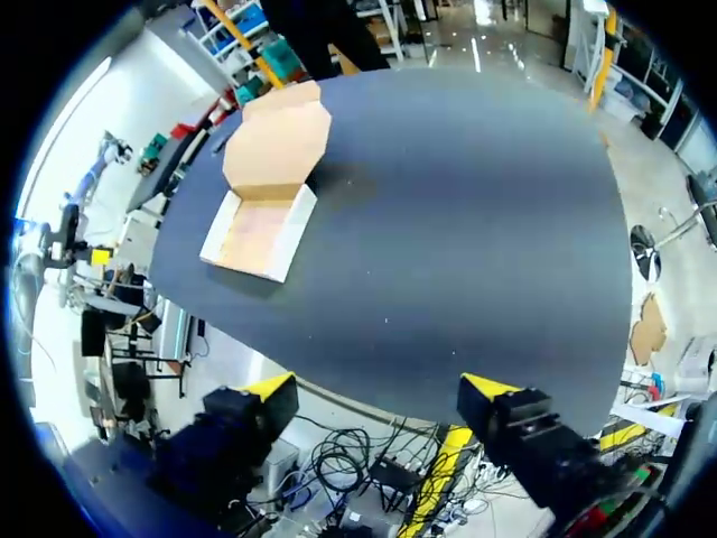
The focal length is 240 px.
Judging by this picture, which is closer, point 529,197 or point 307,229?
point 529,197

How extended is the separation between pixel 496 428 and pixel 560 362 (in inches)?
8.88

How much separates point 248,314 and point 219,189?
36.7 centimetres

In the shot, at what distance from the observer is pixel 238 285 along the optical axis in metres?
0.354

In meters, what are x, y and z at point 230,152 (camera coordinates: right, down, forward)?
(-0.285, -0.265, 0.342)

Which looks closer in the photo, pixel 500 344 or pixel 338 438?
pixel 500 344

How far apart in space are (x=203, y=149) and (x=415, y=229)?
35.26 inches

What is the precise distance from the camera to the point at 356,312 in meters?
0.285

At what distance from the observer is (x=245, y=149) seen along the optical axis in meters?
0.328

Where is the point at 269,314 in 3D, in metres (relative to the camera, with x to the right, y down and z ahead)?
(-0.156, 0.040, 0.321)

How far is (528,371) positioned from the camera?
0.703 ft

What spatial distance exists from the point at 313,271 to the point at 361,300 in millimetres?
83

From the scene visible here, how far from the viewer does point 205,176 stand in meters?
0.515

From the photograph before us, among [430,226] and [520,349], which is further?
[430,226]

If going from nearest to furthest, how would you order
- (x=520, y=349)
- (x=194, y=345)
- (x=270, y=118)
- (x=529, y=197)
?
(x=520, y=349) < (x=529, y=197) < (x=270, y=118) < (x=194, y=345)

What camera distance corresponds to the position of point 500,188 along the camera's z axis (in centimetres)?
26.8

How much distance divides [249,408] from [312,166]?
31.0 centimetres

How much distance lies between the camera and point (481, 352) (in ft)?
0.773

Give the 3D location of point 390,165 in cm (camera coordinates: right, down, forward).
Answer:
(2.4, -18.5, 32.3)

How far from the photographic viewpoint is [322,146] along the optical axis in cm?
27.5

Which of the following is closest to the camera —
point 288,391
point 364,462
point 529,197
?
point 288,391

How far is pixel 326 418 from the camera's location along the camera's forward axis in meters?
0.906

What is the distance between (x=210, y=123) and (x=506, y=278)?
1.739m
